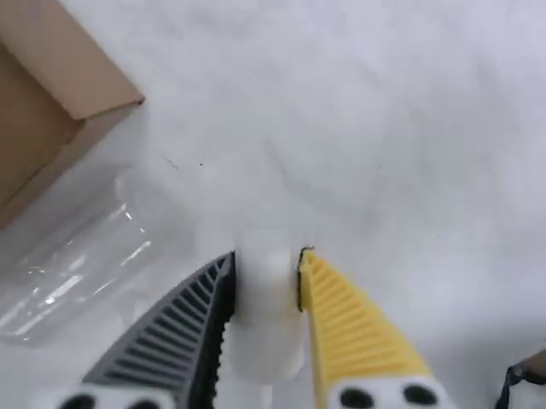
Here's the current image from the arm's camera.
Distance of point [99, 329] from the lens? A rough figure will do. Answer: 208 mm
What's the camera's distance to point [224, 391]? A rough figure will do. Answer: 222 mm
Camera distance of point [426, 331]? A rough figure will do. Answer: 207 mm
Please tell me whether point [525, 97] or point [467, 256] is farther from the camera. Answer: Point [467, 256]
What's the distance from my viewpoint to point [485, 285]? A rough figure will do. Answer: 197 mm
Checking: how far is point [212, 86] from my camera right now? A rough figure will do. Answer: 164 mm
